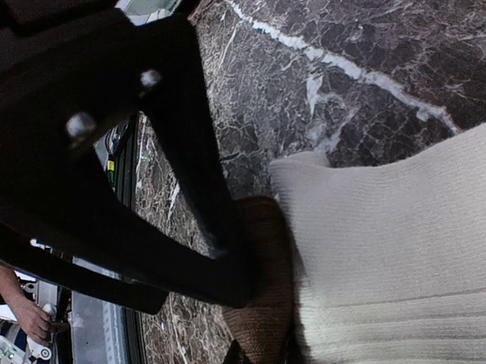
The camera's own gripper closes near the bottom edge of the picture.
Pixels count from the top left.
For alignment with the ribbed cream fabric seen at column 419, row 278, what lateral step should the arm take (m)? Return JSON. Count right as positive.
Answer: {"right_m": 0.042}
